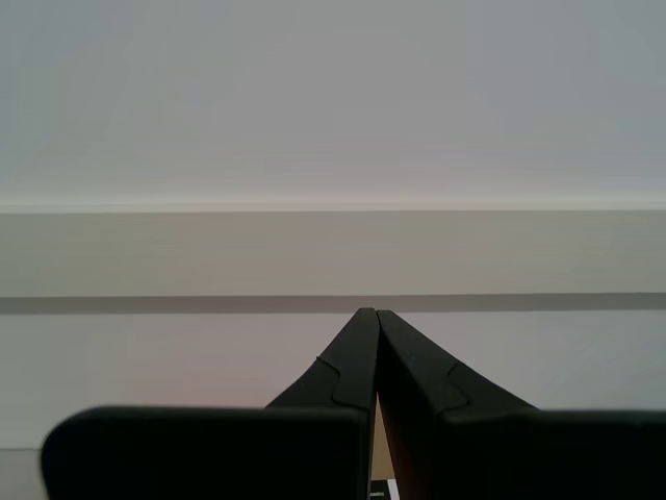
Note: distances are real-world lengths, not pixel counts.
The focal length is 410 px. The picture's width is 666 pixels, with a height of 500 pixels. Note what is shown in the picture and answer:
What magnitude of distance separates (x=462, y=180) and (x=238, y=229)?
0.166m

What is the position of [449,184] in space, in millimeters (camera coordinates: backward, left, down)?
(-294, -83, -46)

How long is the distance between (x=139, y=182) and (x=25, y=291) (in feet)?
0.450

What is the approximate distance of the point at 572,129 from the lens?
11.09 inches

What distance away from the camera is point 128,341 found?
1.106ft

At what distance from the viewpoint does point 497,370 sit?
0.345 meters

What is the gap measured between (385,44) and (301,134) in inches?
3.07

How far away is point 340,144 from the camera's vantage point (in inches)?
11.06

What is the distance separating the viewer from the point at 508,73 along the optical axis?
0.879 ft

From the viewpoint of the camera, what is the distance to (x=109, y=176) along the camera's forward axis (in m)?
0.285

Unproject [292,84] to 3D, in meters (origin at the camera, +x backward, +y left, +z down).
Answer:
(-0.265, 0.026, -0.107)

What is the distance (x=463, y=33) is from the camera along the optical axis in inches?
10.15

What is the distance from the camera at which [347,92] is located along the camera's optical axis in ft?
0.881

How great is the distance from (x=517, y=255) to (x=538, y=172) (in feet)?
0.207

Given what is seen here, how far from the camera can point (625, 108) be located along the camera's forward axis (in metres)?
0.277

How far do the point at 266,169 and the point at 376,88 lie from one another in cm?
9.1

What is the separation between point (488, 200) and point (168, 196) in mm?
230

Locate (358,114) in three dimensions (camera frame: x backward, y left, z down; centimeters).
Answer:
(-27.4, -1.7, -9.0)
